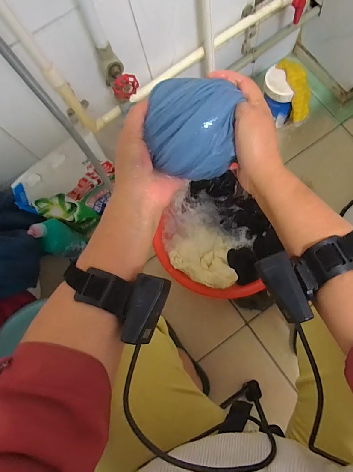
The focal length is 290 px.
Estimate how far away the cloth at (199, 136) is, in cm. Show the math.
Endpoints: (193, 77), (193, 181)
Actual size ≈ 12.0 cm
Size in the image = 181 - 77 = 104 px
Distance = focal length × actual size / size in the image = 290 × 12.0 / 104 = 33.5 cm
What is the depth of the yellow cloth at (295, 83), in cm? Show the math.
Endpoints: (286, 58), (303, 121)
Actual size ≈ 17.6 cm
Size in the image = √((303 - 286)² + (121 - 58)²) = 65 px
Distance = focal length × actual size / size in the image = 290 × 17.6 / 65 = 78.5 cm
